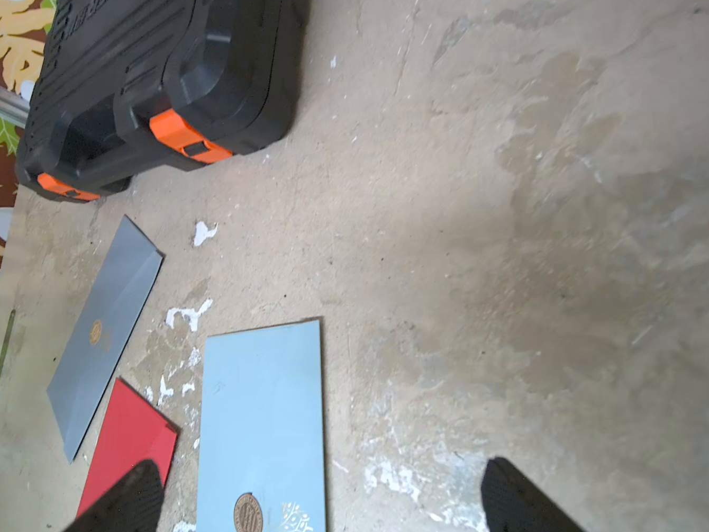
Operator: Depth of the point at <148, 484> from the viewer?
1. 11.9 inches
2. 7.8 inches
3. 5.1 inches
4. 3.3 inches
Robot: 4. 3.3 inches
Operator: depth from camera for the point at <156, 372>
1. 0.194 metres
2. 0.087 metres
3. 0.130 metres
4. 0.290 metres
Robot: 4. 0.290 metres
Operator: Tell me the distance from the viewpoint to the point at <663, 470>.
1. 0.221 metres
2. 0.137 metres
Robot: 2. 0.137 metres
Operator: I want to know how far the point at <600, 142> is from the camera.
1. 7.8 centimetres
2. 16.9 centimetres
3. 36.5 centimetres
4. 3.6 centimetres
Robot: 2. 16.9 centimetres
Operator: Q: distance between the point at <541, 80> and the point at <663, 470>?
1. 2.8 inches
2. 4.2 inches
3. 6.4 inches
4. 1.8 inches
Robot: 3. 6.4 inches
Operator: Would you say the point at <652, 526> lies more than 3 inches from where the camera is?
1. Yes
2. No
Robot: 1. Yes
